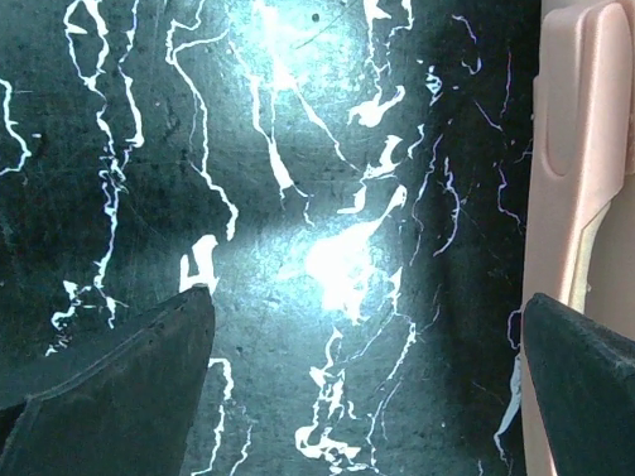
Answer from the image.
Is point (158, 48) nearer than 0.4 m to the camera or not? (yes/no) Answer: yes
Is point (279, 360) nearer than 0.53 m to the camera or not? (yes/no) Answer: yes
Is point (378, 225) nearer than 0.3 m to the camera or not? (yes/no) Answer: yes
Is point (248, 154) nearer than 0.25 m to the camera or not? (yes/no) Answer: yes
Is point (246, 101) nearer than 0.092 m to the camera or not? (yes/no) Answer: no
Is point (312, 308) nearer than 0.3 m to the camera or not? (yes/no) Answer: yes
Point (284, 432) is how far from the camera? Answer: 0.230 m
